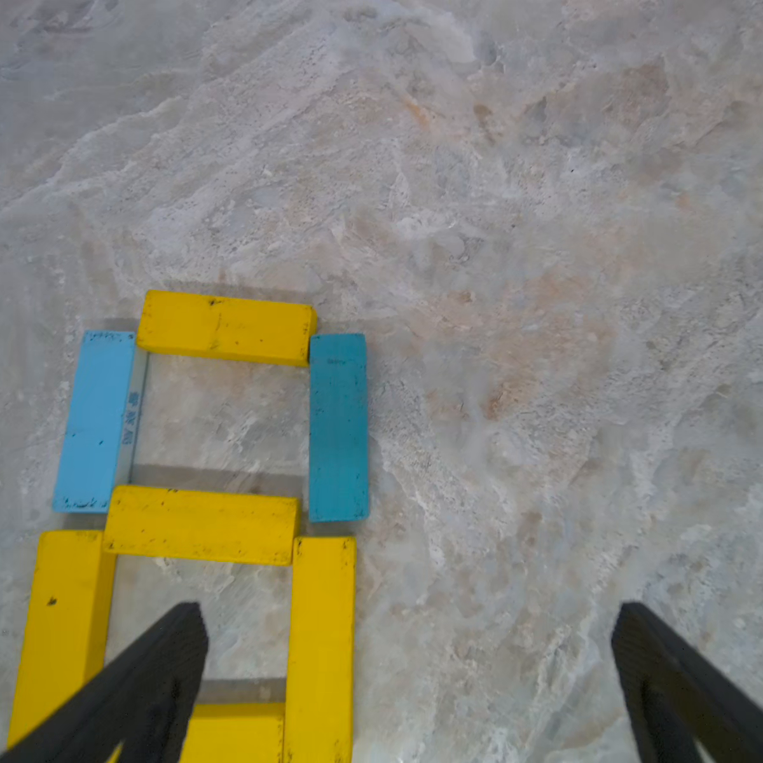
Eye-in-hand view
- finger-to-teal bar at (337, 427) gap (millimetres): 135
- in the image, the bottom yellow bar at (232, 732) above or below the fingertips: below
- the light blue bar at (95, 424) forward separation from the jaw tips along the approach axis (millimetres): 122
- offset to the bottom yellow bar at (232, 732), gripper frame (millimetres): left 83 / down 129 / forward 43
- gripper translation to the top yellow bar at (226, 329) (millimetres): left 103 / up 9 / forward 154
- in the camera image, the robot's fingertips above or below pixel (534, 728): above
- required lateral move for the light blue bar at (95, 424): left
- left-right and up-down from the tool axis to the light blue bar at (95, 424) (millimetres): left 164 / down 27
